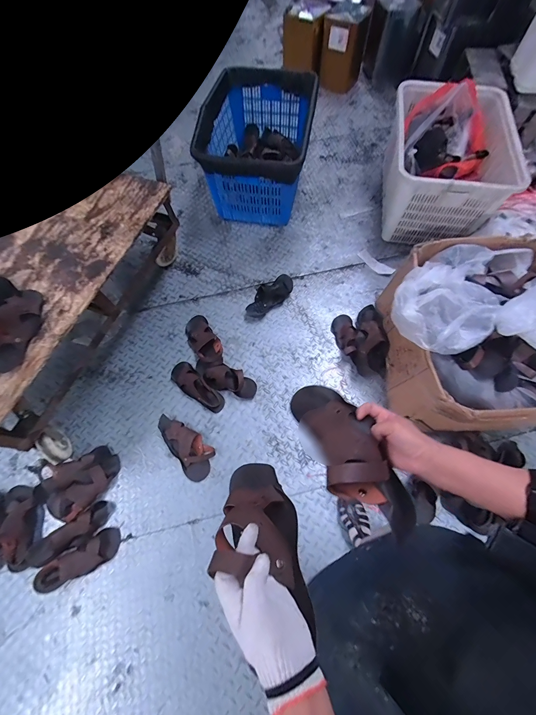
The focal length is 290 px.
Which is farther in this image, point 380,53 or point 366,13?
point 380,53

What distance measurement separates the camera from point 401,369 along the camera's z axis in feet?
3.395

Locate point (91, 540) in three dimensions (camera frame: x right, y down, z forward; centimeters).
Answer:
(-59.8, 62.0, 98.1)

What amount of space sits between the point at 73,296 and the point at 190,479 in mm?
750

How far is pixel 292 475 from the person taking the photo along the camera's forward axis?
3.529ft

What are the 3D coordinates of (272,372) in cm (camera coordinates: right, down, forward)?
(2.0, 6.4, 124.3)

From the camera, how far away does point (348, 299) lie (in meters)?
1.368

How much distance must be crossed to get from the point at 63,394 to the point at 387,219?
5.454 feet

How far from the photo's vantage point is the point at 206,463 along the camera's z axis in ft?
3.593

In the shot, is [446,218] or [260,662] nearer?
[260,662]

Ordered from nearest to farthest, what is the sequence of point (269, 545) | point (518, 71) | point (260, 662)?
point (260, 662), point (269, 545), point (518, 71)

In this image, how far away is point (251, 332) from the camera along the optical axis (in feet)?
4.319

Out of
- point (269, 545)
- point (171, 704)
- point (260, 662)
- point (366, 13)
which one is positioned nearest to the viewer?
point (260, 662)

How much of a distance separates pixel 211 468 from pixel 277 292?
793 mm

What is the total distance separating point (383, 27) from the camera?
1.737 m

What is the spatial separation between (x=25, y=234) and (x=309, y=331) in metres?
1.167

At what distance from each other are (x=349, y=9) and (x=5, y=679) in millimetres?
3289

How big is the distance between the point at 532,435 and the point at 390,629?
1.022 metres

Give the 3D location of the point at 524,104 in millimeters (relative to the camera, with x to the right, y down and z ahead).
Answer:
(1125, -1109, 1271)

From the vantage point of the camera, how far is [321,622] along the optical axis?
53.7cm

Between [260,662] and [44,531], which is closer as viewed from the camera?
[260,662]

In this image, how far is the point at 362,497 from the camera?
39.1 cm

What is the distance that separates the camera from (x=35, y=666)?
0.876 meters
